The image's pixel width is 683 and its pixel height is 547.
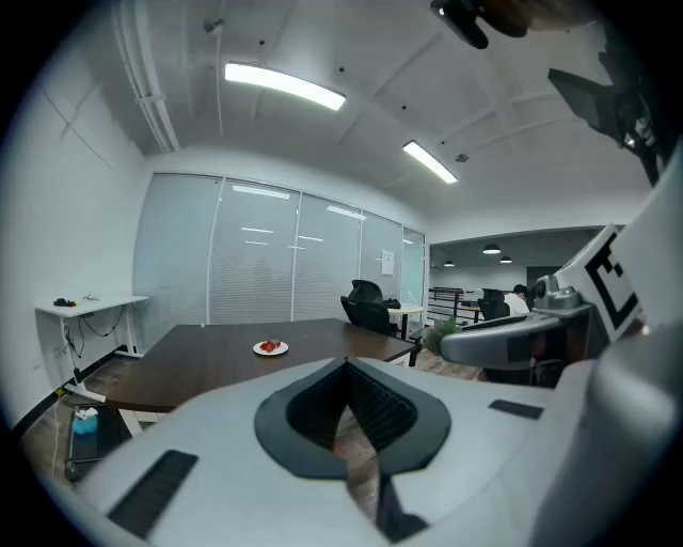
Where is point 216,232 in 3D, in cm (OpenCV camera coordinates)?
(-158.4, -52.0, 166.9)

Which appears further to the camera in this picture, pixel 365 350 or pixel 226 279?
pixel 226 279

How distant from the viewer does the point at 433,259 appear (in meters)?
6.08

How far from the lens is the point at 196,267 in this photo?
1554 millimetres

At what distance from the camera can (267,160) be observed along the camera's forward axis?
1.97 meters

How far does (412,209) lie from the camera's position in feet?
11.36

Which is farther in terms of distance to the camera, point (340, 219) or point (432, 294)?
point (432, 294)

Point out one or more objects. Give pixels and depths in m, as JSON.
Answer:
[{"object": "plate", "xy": [259, 350], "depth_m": 0.610}]

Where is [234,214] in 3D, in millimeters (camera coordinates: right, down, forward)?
(-1403, -772, 1773)

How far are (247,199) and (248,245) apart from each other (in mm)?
630

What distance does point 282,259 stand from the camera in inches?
81.88

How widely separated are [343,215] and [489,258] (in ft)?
19.10

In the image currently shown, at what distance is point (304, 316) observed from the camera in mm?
2205

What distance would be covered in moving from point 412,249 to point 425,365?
2.42 meters

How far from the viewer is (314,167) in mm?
2325

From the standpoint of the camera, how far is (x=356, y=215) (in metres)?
2.66

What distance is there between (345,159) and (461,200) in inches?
105.77

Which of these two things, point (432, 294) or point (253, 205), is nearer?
point (253, 205)
